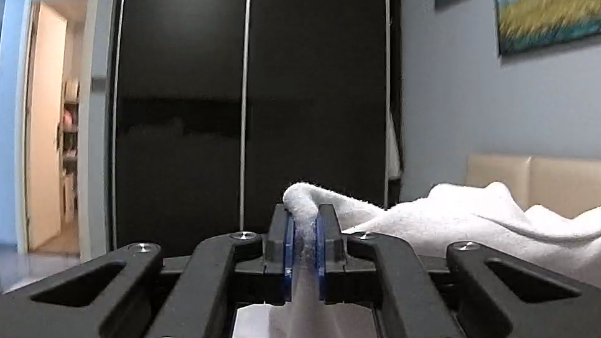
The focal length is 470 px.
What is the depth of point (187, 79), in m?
2.546
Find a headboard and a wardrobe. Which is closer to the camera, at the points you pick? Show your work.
Headboard: at (565, 181), depth ≈ 142.6 cm
Wardrobe: at (254, 63), depth ≈ 265.9 cm
Comparison: 142.6 < 265.9
Closer: headboard
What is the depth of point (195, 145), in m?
2.527
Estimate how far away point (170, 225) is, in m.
2.448
